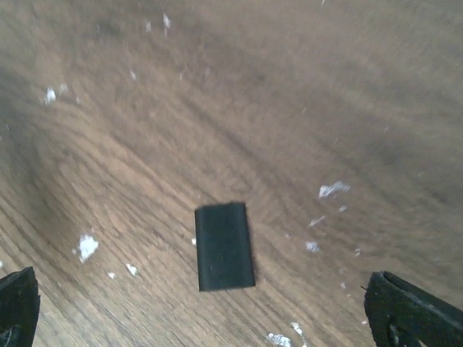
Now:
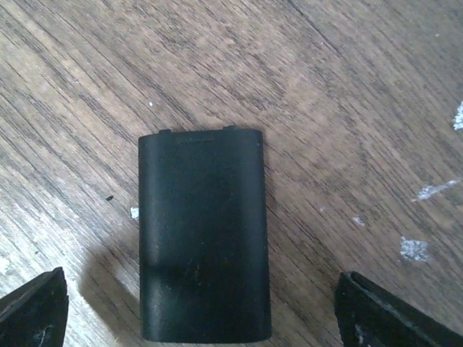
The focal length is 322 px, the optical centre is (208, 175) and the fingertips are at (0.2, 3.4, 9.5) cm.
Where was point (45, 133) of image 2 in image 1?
[153, 211]
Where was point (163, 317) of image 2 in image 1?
[208, 280]
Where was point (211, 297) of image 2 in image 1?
[228, 268]
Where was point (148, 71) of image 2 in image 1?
[197, 182]
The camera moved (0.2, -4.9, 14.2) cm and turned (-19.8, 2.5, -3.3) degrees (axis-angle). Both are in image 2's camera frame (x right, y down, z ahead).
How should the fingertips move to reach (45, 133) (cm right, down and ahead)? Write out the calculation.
Match in image 1: (153, 211)
Lens distortion: small
Without the rotation = (153, 211) rotated by (19.8, -2.5, 3.3) degrees = (138, 94)
Shift in x = 138 - 45 = 93 px
Pixels from centre = 138 - 208 = -70 px
Depth = (focal length * move right - pixels from centre * move ahead) / shift = (322 * 0.2 - (-70) * 14.2) / 93 = (64.4 - (-994)) / 93 = 1058.4 / 93 = 11.4 cm
Right of the camera = (x - centre x) * depth / focal length = (45 - 208) * 11.4 / 322 = -5.8 cm
Down from the camera = (y - centre y) * depth / focal length = (133 - 175) * 11.4 / 322 = -1.5 cm
Offset = (right, down, depth) - fingertips = (-5.8, -1.5, 11.4) - (0.2, 3.4, 9.5) = (-6.0, -4.9, 1.9) cm
Between the fingers? no
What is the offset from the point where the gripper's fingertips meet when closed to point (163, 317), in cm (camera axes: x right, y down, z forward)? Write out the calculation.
Match in image 1: (208, 280)
Lens distortion: small
Without the rotation = (208, 280) rotated by (19.8, -2.5, 3.3) degrees = (192, 165)
Shift in y = 165 - 317 = -152 px
Pixels from centre = 165 - 175 = -10 px
Depth = (focal length * move down - pixels from centre * move ahead) / shift = (322 * (-4.9) - (-10) * 14.2) / (-152) = (-1577.8 - (-142)) / (-152) = -1435.8 / (-152) = 9.4 cm
Right of the camera = (x - centre x) * depth / focal length = (163 - 208) * 9.4 / 322 = -1.3 cm
Down from the camera = (y - centre y) * depth / focal length = (317 - 175) * 9.4 / 322 = 4.1 cm
Offset = (right, down, depth) - fingertips = (-1.3, 4.1, 9.4) - (0.2, 3.4, 9.5) = (-1.5, 0.7, -0.1) cm
Between the fingers? yes
